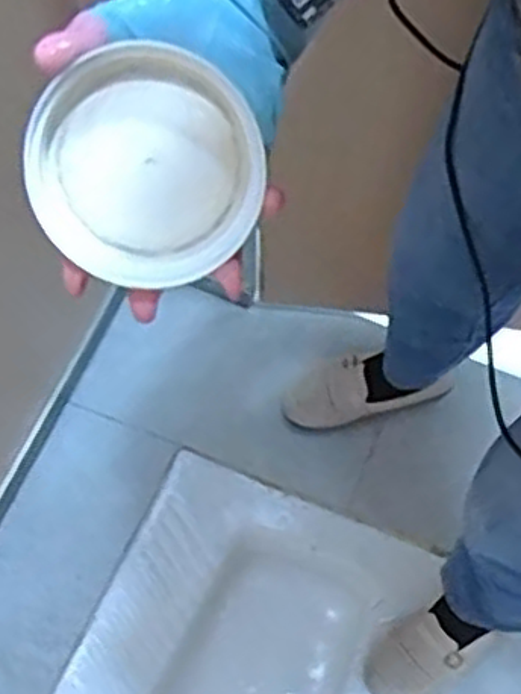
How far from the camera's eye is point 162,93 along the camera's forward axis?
16.97 inches

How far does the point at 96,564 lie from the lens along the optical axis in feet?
3.967

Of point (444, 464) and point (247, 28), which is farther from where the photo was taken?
point (444, 464)

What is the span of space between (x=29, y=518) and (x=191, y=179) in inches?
34.40

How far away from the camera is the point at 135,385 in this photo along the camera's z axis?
1.307 m

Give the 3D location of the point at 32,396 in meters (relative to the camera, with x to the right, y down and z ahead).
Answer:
(-0.297, 0.066, 1.202)

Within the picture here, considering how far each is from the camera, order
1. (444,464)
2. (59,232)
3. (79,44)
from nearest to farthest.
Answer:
(79,44)
(59,232)
(444,464)

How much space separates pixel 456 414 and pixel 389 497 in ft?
0.474

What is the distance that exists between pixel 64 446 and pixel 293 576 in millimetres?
358

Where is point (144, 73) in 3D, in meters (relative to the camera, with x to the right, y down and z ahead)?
(-0.052, -0.121, 0.425)

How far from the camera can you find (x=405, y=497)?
48.26 inches

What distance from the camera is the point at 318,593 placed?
1192 millimetres

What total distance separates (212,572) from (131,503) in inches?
5.76

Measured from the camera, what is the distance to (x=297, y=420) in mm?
1262

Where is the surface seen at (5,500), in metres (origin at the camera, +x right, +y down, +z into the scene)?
(-0.339, 0.206, 1.211)

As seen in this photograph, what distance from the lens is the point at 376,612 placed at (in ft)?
3.870

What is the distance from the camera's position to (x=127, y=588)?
120.1cm

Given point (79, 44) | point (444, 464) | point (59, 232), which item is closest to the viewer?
point (79, 44)

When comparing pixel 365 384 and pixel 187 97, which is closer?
pixel 187 97

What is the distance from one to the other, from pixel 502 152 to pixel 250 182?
30.2 cm

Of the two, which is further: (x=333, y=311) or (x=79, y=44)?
(x=333, y=311)

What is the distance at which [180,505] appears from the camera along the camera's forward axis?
1244 mm

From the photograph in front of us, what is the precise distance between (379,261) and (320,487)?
32.0 centimetres
